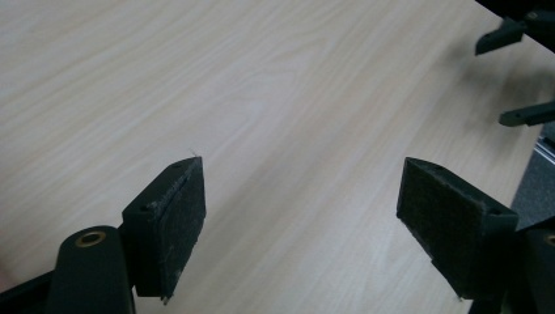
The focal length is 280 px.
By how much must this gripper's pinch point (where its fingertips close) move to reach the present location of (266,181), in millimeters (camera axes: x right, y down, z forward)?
(-18, 13, 113)

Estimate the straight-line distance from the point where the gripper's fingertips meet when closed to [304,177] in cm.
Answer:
12.1

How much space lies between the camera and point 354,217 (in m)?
0.226

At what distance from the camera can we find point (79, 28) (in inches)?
9.88

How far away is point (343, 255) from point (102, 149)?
0.199 m

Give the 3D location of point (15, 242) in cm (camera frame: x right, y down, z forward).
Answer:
(-16.9, 5.6, 18.2)

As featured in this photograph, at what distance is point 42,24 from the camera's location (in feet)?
0.808

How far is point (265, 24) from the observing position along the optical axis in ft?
0.955

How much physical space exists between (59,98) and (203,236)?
160mm

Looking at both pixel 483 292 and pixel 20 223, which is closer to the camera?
pixel 483 292

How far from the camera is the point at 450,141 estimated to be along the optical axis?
27.4 cm

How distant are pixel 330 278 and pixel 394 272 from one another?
5.1cm

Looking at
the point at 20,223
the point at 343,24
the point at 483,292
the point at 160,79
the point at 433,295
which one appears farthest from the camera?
the point at 343,24

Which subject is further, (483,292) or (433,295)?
(433,295)

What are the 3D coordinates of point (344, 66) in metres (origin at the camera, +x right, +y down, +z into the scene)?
(0.070, -0.092, 0.288)

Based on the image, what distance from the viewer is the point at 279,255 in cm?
20.6

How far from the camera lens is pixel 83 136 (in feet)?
0.706

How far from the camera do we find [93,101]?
0.227m

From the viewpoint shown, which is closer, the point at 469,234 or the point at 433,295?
the point at 469,234

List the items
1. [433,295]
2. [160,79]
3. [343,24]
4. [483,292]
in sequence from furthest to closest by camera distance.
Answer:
[343,24] → [160,79] → [433,295] → [483,292]

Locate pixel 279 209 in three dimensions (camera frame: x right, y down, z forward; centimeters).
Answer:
(0.3, 4.1, 21.9)

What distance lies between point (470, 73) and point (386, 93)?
4.63 inches

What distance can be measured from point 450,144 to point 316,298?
7.70 inches

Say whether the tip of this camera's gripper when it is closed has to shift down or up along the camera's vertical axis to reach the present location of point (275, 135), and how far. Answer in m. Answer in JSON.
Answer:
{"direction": "up", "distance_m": 0.025}

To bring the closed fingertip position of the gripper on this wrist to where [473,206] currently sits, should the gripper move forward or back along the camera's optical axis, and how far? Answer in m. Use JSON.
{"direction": "back", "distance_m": 0.045}

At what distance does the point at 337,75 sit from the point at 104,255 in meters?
0.264

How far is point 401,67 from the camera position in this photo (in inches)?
11.90
